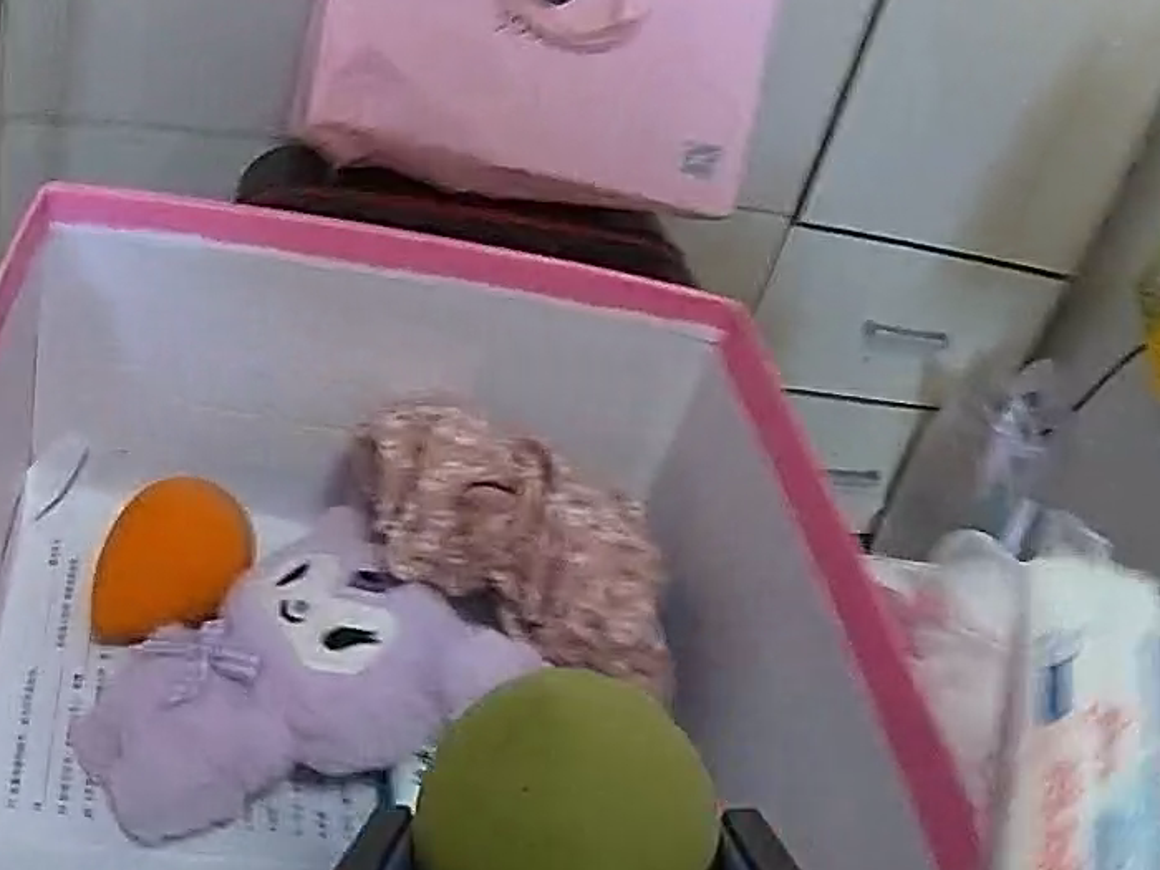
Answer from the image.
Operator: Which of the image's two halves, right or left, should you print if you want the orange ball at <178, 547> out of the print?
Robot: right
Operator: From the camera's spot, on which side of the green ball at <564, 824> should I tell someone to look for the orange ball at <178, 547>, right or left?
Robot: left
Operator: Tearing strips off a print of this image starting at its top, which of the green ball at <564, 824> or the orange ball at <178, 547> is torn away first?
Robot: the orange ball
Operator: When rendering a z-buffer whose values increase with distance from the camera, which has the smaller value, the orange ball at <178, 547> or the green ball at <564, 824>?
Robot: the green ball
